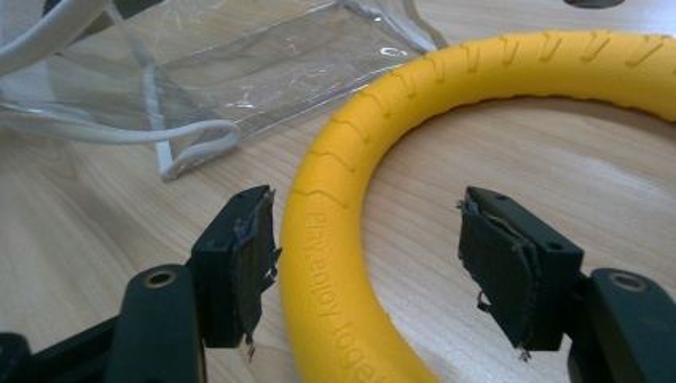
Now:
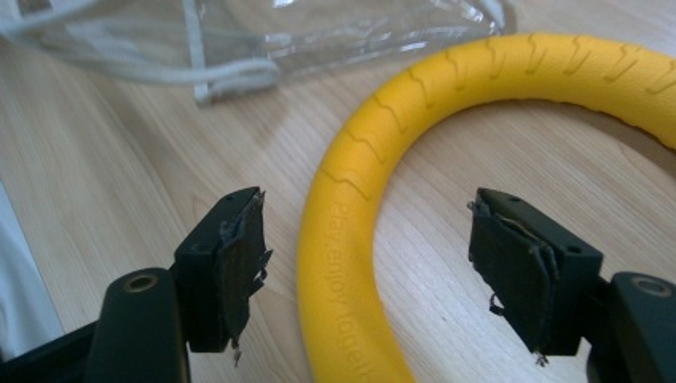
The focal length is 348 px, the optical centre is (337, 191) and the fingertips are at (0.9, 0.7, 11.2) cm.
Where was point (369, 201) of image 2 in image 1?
[346, 208]
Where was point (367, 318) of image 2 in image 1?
[371, 325]
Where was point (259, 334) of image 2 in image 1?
out of view
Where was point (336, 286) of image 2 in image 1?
[326, 296]
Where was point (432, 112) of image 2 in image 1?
[392, 121]
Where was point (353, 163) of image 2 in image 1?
[321, 175]
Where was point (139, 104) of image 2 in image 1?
[104, 193]
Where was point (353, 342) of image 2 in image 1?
[359, 355]
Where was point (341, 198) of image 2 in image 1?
[316, 209]
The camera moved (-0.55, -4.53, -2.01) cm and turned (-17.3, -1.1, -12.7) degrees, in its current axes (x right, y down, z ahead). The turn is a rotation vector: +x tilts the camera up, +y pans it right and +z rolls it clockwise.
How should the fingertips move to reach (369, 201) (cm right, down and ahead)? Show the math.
Match in image 1: (346, 208)
Lens distortion: small
Corrected for the turn = (346, 208) rotated by (17.3, 1.1, 12.7) degrees = (361, 104)
Shift in y = 104 − 201 = -97 px
Pixels from centre = 104 − 191 = -87 px
Depth = (focal length × move down − pixels from centre × move ahead) ÷ shift = (348 × (-4.53) − (-87) × (-2.01)) ÷ (-97) = (-1576.44 − 174.87) ÷ (-97) = -1751.31 ÷ (-97) = 18.1 cm
Right of the camera = (x − centre x) × depth ÷ focal length = (369 − 337) × 18.1 ÷ 348 = 1.7 cm
Down from the camera = (y − centre y) × depth ÷ focal length = (201 − 191) × 18.1 ÷ 348 = 0.5 cm
Offset = (right, down, depth) − fingertips = (1.7, 0.5, 18.1) − (0.9, 0.7, 11.2) = (0.8, -0.2, 6.9) cm
Between the fingers? no
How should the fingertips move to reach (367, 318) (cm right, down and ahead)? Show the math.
Match in image 1: (371, 325)
Lens distortion: small
Corrected for the turn = (371, 325) rotated by (17.3, 1.1, 12.7) degrees = (358, 219)
Shift in y = 219 − 318 = -99 px
Pixels from centre = 219 − 191 = 28 px
Depth = (focal length × move down − pixels from centre × move ahead) ÷ shift = (348 × (-4.53) − 28 × (-2.01)) ÷ (-99) = (-1576.44 − (-56.28)) ÷ (-99) = -1520.16 ÷ (-99) = 15.4 cm
Right of the camera = (x − centre x) × depth ÷ focal length = (367 − 337) × 15.4 ÷ 348 = 1.3 cm
Down from the camera = (y − centre y) × depth ÷ focal length = (318 − 191) × 15.4 ÷ 348 = 5.6 cm
Offset = (right, down, depth) − fingertips = (1.3, 5.6, 15.4) − (0.9, 0.7, 11.2) = (0.4, 4.9, 4.2) cm
Between the fingers? no
